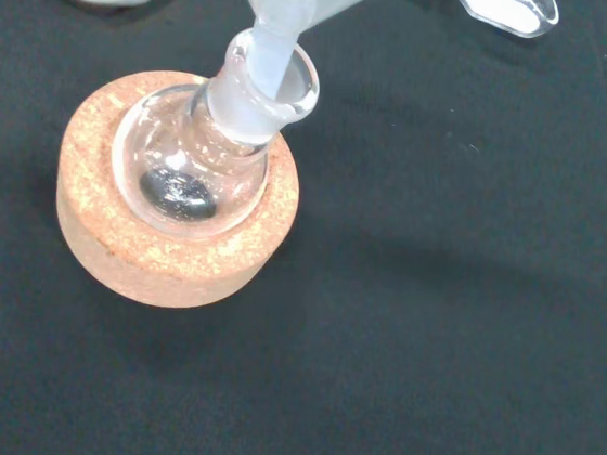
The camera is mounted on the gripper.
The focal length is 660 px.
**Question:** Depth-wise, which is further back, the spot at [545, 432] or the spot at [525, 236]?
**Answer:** spot at [525, 236]

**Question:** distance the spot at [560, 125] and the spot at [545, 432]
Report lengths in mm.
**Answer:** 165

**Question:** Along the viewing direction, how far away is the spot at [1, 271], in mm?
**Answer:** 215

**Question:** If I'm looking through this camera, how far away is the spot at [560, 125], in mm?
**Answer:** 349

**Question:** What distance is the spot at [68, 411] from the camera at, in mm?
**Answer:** 205

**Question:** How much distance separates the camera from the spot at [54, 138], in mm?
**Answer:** 240

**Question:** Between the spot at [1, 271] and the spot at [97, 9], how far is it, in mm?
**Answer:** 116

